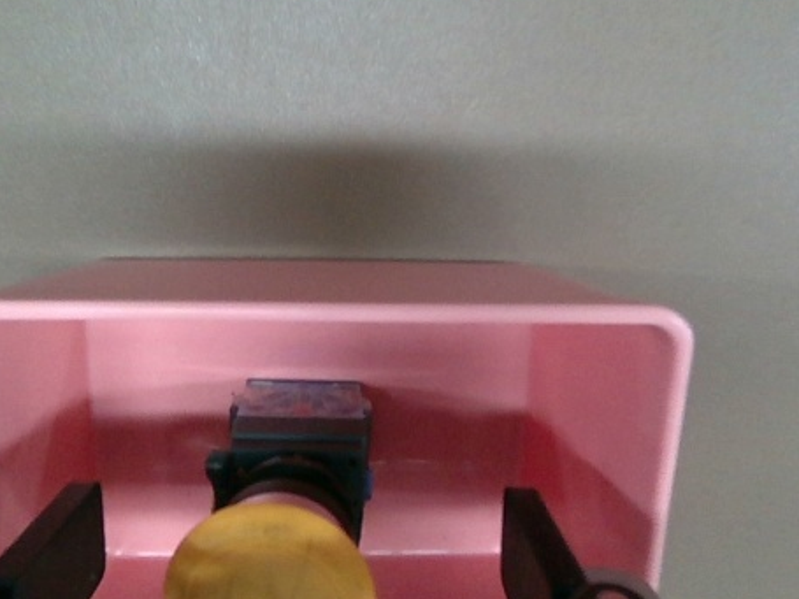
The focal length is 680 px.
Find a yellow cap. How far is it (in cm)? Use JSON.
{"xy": [269, 584], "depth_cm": 12.1}
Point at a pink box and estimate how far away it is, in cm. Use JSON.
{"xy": [511, 376], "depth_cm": 20.1}
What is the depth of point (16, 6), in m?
0.174
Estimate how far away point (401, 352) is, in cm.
19.7
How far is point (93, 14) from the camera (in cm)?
17.6
